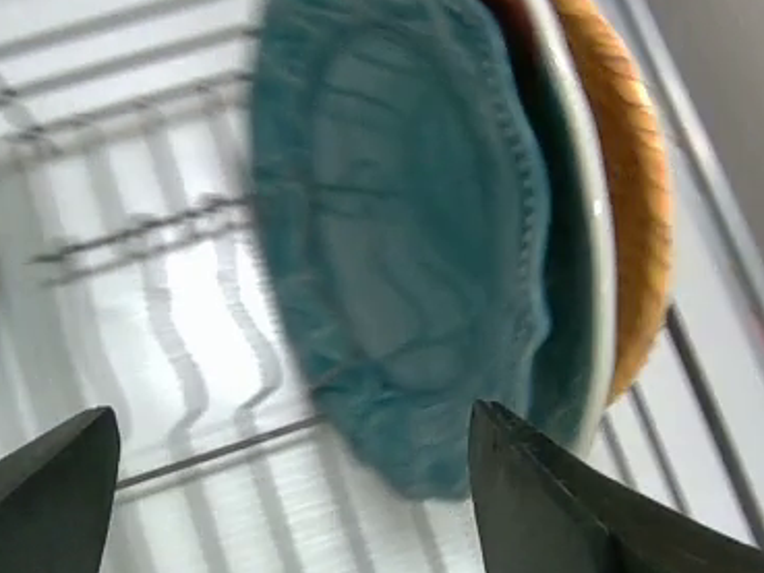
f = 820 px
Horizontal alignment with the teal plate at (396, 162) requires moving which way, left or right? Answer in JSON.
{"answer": "right"}
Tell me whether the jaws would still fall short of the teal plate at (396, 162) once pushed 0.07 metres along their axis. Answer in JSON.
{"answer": true}
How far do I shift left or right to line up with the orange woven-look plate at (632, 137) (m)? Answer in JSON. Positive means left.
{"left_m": -0.096}
